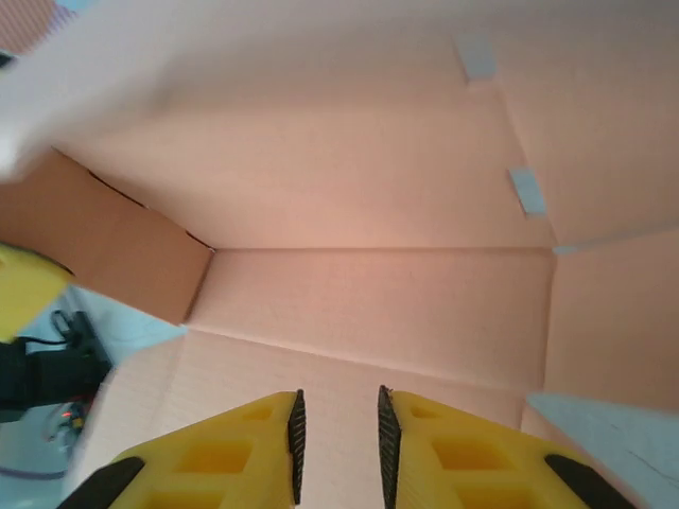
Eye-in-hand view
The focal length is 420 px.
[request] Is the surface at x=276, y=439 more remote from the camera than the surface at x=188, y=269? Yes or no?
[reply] No.
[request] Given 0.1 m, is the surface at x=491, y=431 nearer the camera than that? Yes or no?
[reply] Yes.
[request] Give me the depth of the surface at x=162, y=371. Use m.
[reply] It's roughly 0.201 m from the lens.
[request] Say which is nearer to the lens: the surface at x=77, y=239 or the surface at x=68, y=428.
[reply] The surface at x=77, y=239 is closer to the camera.
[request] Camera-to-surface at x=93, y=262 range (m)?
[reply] Close to 0.148 m.
